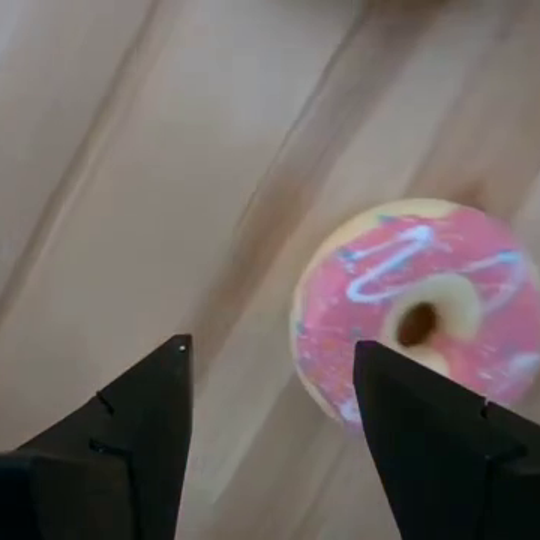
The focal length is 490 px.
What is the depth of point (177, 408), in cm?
8.5
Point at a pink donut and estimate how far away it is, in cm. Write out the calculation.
Pixel: (423, 306)
Endpoints: (291, 331), (538, 286)
Size in pixels = sqrt((538 - 291)^2 + (331 - 286)^2) = 251 px
Real size ≈ 8.0 cm
Distance = focal length * real size / size in pixels = 490 * 8.0 / 251 = 15.6 cm
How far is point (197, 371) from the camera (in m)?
0.17
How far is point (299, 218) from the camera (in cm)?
16.0
